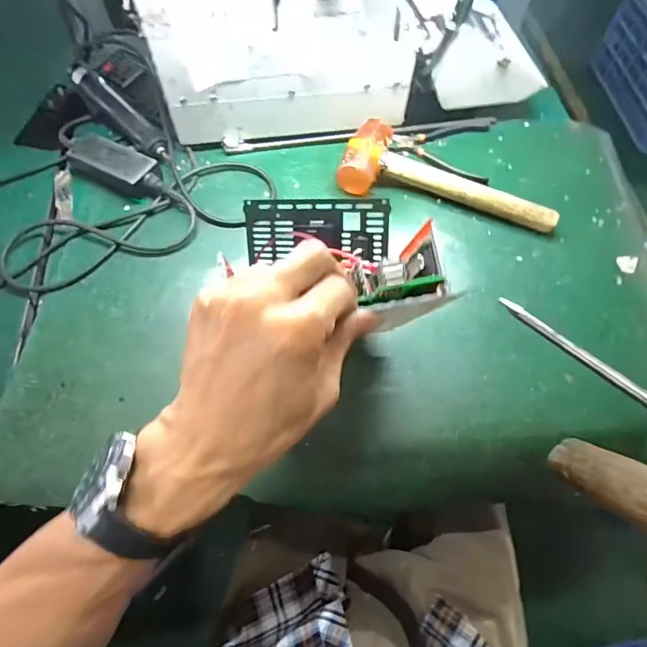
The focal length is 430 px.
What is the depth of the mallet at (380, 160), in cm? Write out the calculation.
Opposite edges: (353, 135), (551, 232)
True size across the line of sight ≈ 28.9 cm
Size in the image = √((551 - 353)² + (232 - 135)²) = 220 px
Distance = focal length · true size / size in the image = 430 · 28.9 / 220 = 56.5 cm
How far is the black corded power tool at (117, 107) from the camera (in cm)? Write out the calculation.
Opposite edges: (69, 71), (165, 158)
True size across the line of sight ≈ 18.1 cm
Size in the image = √((165 - 69)² + (158 - 71)²) = 130 px
Distance = focal length · true size / size in the image = 430 · 18.1 / 130 = 59.9 cm
